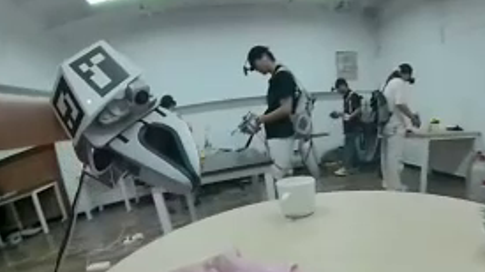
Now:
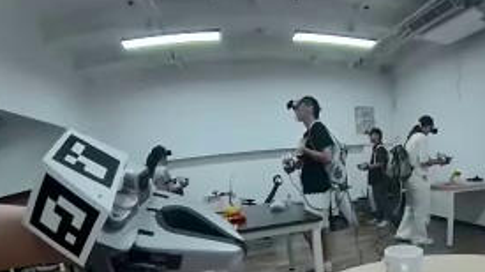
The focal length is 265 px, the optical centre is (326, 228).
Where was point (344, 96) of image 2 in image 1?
[325, 40]
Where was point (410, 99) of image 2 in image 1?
[394, 44]
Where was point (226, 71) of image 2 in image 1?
[198, 18]
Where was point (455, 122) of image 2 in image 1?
[437, 70]
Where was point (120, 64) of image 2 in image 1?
[88, 20]
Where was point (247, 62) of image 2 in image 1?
[221, 8]
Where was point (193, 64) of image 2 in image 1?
[163, 13]
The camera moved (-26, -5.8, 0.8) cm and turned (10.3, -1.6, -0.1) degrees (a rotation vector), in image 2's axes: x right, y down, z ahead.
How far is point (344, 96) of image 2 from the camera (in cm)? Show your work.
In image 1: (325, 40)
Lens distortion: too large to triangulate
Depth: about 489.6 cm
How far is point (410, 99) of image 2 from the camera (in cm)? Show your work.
In image 1: (394, 44)
Lens distortion: too large to triangulate
Depth: about 473.7 cm
